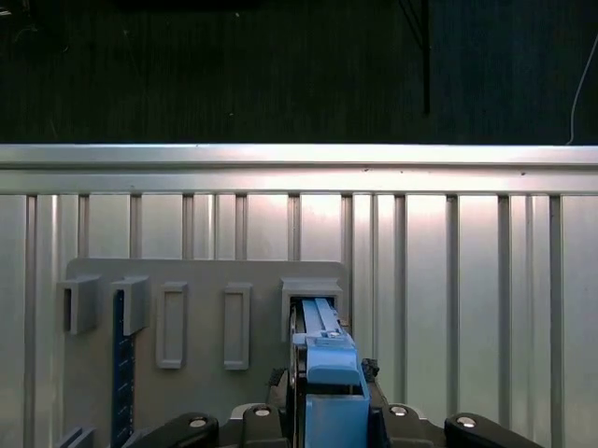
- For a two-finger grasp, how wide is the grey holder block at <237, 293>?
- roughly 1.8 cm
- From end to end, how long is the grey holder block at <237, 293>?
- Maybe 6.0 cm.
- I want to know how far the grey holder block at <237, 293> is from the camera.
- I'd estimate 26.0 cm.
